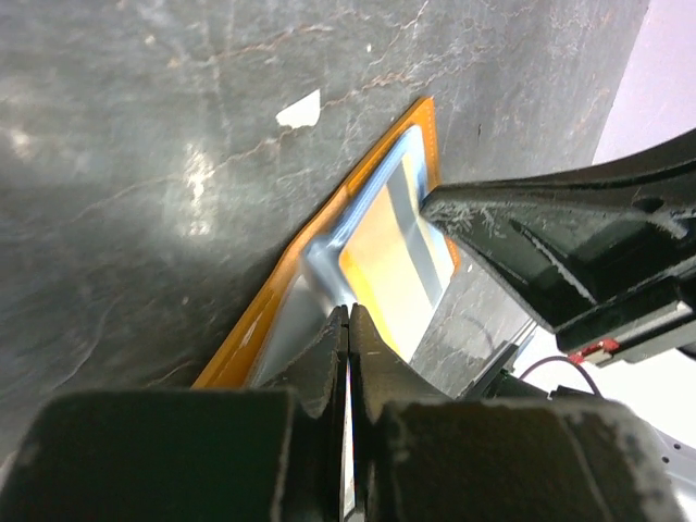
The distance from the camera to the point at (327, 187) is 14 cm.
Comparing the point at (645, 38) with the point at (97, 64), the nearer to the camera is the point at (97, 64).
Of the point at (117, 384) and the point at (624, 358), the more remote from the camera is the point at (624, 358).
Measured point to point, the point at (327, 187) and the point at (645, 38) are 71 cm apart.
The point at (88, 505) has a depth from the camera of 3 cm.
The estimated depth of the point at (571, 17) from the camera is 30 cm.
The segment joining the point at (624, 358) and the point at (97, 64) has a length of 20 cm.
